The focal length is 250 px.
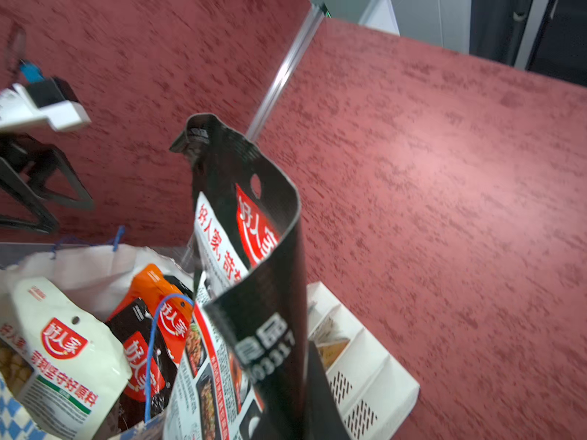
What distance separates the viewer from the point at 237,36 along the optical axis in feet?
2.351

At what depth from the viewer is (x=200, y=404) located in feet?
0.508

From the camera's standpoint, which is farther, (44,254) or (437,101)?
(437,101)

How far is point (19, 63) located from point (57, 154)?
35.2 centimetres

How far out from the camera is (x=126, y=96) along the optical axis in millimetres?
627

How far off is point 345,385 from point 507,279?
0.447 meters

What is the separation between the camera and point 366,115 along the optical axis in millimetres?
695

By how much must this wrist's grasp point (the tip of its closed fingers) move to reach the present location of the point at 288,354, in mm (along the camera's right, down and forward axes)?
(-3, -16, -31)

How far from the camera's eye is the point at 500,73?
1.746 feet

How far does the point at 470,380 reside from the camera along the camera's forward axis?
1.702 ft

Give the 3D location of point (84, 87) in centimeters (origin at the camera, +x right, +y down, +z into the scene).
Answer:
(-47.9, -28.5, 56.8)

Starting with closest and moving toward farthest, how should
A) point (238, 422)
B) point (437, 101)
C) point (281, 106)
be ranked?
point (238, 422) < point (437, 101) < point (281, 106)

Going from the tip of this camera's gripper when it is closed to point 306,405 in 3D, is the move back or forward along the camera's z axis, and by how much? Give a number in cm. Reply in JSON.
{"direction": "back", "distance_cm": 2.7}

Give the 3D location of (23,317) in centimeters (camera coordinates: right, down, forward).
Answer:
(-31.2, 10.5, 29.1)

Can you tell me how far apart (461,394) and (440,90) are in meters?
0.648

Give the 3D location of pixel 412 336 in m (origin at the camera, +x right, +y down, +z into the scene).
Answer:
(0.284, 0.257, 0.586)

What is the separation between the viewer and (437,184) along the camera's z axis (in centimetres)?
58.1

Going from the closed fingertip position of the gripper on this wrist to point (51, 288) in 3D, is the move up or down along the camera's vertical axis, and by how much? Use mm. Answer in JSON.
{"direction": "down", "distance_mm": 29}

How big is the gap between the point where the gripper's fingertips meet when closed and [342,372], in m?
0.669

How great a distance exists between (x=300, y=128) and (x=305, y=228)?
31.4 cm

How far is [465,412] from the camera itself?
520mm

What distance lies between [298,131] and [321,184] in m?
0.199

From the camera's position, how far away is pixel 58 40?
50.2 centimetres

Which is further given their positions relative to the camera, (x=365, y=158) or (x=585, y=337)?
(x=365, y=158)

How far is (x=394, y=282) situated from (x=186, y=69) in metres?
0.769

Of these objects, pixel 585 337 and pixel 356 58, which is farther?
pixel 356 58

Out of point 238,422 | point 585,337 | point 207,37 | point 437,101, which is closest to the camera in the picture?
point 238,422
